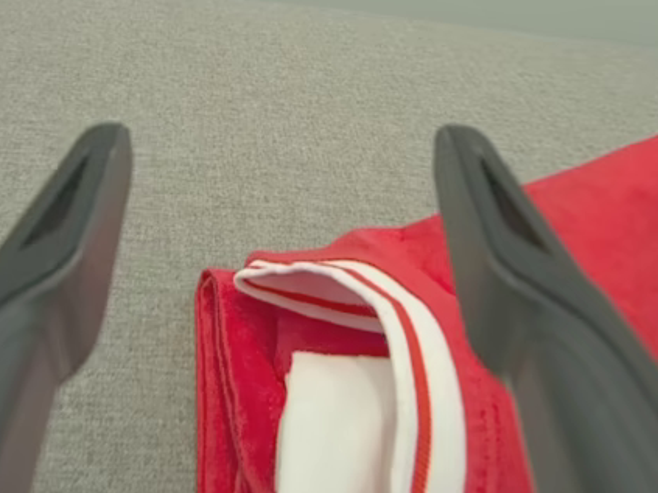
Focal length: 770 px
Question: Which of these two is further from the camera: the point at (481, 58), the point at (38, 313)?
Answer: point at (481, 58)

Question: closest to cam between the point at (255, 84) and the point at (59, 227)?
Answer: point at (59, 227)

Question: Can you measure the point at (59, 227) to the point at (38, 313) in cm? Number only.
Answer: 1.2

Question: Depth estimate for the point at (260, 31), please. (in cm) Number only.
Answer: 38.8

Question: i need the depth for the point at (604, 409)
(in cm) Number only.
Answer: 7.0

